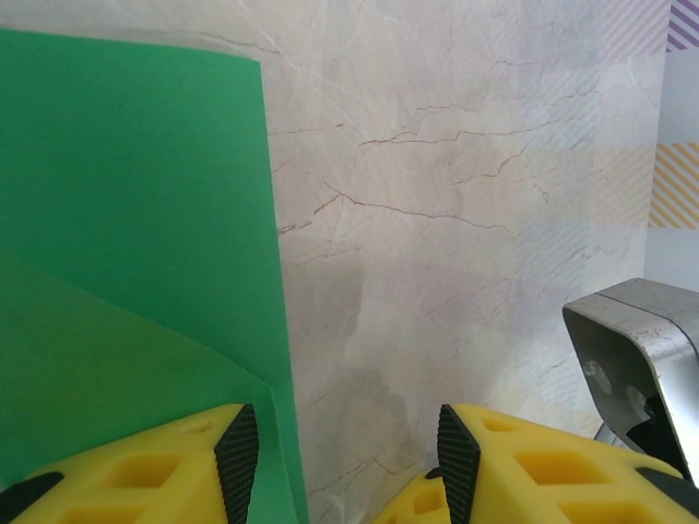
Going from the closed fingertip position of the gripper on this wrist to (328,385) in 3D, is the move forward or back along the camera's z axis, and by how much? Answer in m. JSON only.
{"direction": "forward", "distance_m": 0.027}

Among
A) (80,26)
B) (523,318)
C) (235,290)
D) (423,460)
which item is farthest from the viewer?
(523,318)

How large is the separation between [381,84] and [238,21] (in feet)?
0.150

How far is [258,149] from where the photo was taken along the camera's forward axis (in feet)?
0.302

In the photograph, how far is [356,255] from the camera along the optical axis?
0.396 ft

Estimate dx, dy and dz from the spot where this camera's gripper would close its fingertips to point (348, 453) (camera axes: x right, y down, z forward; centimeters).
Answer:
(0.1, 2.3, 3.7)

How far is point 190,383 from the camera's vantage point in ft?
0.290

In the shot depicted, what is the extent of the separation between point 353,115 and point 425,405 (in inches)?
4.18

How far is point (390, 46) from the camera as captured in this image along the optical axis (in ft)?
0.391

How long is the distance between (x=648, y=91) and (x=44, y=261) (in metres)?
0.422

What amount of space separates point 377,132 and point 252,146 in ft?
0.139

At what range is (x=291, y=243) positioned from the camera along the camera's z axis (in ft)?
0.339

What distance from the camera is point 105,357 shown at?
76mm

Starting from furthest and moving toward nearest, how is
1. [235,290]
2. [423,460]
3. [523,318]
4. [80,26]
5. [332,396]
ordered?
[523,318], [423,460], [332,396], [235,290], [80,26]

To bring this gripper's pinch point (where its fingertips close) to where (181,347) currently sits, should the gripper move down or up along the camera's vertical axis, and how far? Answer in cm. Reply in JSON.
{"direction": "up", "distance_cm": 1.8}

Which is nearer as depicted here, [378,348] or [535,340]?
[378,348]

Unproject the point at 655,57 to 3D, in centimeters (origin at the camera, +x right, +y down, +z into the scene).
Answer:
(25.3, -16.7, 34.3)

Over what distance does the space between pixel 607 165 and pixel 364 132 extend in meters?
0.243

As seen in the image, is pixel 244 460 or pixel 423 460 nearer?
pixel 244 460

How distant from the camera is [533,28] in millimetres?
180

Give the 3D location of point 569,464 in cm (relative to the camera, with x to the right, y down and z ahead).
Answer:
(3.6, 3.2, 6.8)

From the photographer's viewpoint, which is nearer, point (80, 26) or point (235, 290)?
point (80, 26)

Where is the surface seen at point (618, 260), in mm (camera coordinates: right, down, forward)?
(221, -2, 340)

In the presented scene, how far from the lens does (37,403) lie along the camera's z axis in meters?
0.069

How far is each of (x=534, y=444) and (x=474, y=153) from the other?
115 mm

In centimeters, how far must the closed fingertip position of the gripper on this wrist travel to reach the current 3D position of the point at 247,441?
2.1

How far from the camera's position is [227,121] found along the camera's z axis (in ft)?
0.282
